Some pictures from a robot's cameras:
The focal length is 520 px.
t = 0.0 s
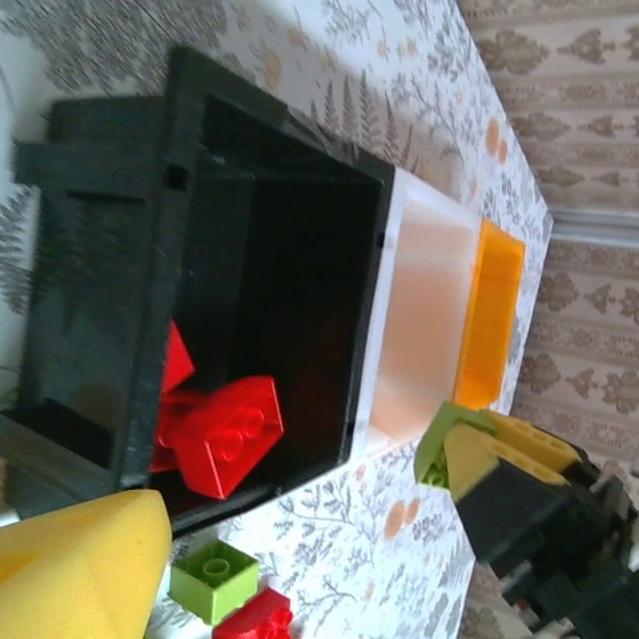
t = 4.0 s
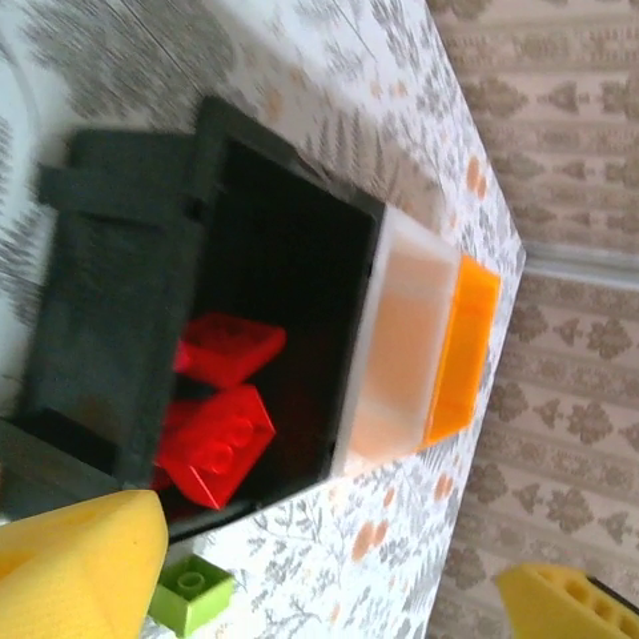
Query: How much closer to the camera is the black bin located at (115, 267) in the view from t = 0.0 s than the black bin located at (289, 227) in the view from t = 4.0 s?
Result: 4.5 inches
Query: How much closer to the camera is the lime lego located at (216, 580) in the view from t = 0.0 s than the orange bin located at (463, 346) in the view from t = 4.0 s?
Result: 8.3 inches
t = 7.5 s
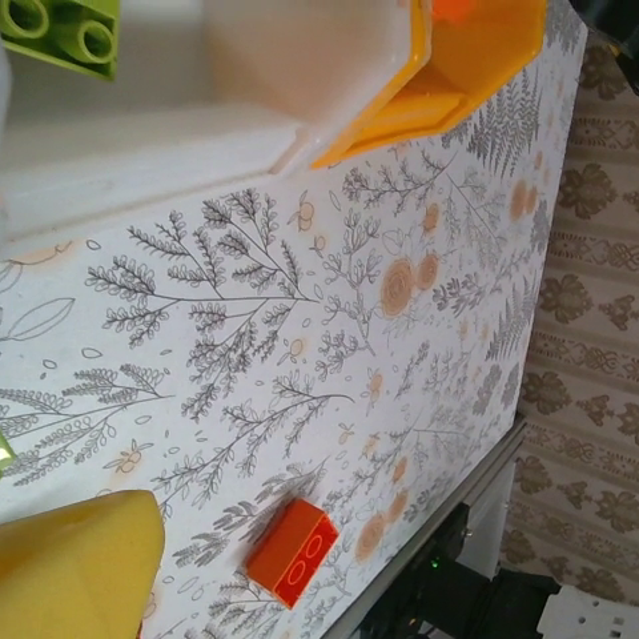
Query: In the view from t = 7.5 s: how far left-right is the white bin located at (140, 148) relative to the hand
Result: left: 2.6 inches
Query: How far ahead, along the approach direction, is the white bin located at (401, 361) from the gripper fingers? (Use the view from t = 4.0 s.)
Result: 9.8 inches
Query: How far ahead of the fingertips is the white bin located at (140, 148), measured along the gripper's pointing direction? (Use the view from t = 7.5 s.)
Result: 2.5 inches
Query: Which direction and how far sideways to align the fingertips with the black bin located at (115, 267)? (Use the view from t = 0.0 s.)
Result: left: 3.4 inches
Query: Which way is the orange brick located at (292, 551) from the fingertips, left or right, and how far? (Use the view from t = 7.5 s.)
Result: left: 2.3 inches
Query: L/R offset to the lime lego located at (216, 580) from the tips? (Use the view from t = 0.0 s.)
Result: left: 3.7 inches
